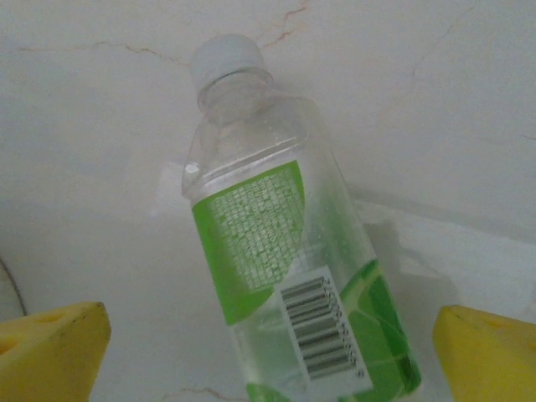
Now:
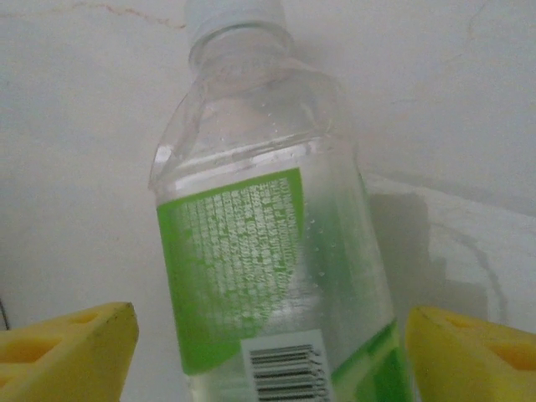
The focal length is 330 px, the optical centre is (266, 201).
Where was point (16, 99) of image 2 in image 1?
[41, 120]
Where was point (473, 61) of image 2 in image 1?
[416, 97]
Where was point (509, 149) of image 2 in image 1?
[443, 162]
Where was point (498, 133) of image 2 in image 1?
[435, 150]
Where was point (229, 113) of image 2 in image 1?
[239, 134]
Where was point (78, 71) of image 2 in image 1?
[99, 98]
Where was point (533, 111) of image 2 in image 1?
[459, 135]
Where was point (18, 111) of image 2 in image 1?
[43, 131]
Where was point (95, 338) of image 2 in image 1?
on the gripper
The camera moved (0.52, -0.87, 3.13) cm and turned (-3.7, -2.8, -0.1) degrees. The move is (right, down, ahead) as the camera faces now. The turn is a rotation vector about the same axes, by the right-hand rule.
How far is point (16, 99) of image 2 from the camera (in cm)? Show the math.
Match in image 1: (41, 120)
Lens distortion: small
With the camera's turn undone = (41, 120) rotated by (3.7, 2.8, 0.1) degrees = (60, 100)
Parallax in x = 60 − 16 = 44 px
Pixels from centre = 60 − 266 = -206 px
Depth = (focal length × move right − pixels from centre × move ahead) ÷ parallax = (330 × 0.52 − (-206) × 3.13) ÷ 44 = (171.6 − (-644.78)) ÷ 44 = 816.38 ÷ 44 = 18.6 cm
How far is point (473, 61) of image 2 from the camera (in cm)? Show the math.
Match in image 1: (416, 97)
Lens distortion: small
With the camera's turn undone = (416, 97) rotated by (3.7, 2.8, 0.1) degrees = (440, 70)
Parallax in x = 440 − 473 = -33 px
Pixels from centre = 440 − 266 = 174 px
Depth = (focal length × move right − pixels from centre × move ahead) ÷ parallax = (330 × 0.52 − 174 × 3.13) ÷ (-33) = (171.6 − 544.62) ÷ (-33) = -373.02 ÷ (-33) = 11.3 cm
